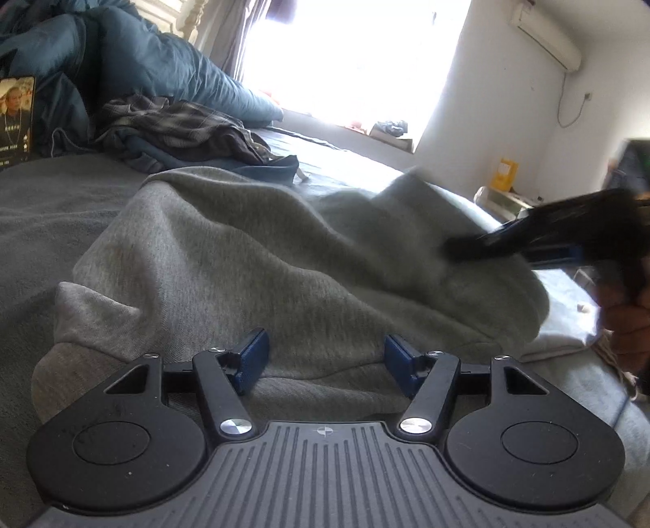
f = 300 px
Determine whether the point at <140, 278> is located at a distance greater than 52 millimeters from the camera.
yes
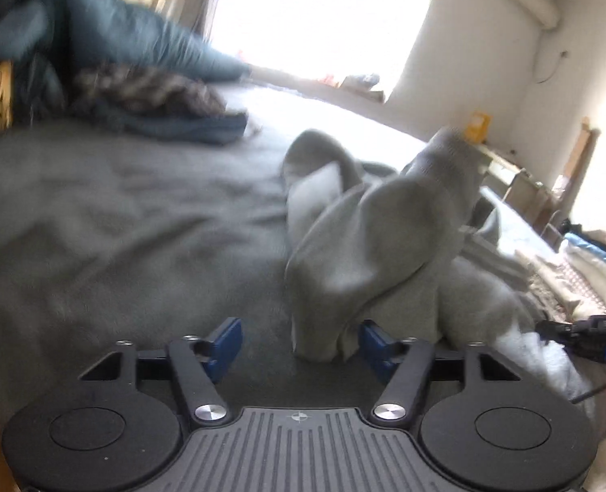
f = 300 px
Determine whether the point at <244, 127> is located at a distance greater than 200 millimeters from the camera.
yes
